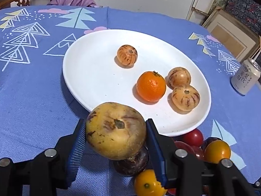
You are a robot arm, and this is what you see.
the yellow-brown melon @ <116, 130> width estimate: 4.4cm.
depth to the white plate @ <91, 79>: 25.2cm.
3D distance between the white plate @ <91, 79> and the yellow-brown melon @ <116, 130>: 16.0cm.
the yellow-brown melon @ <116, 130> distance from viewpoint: 10.1cm.
